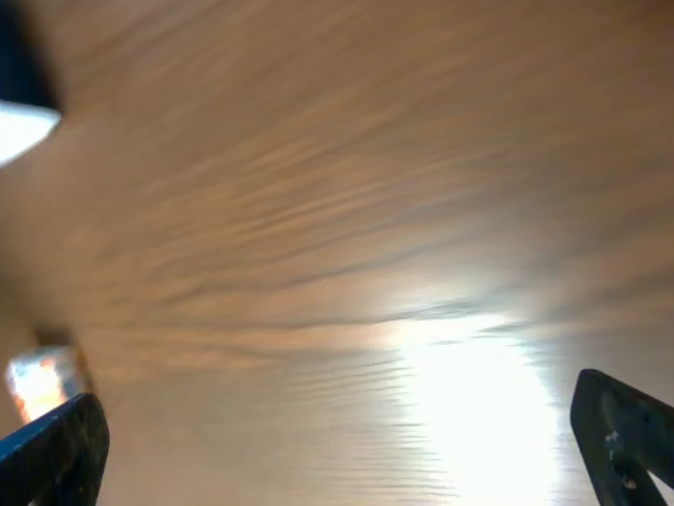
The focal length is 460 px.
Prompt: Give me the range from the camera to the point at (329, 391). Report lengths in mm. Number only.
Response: 274

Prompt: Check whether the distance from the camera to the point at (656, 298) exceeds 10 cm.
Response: yes

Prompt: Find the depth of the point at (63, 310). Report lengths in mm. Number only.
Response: 357

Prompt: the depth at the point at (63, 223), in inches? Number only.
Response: 13

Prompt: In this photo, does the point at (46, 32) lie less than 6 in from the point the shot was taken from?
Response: no

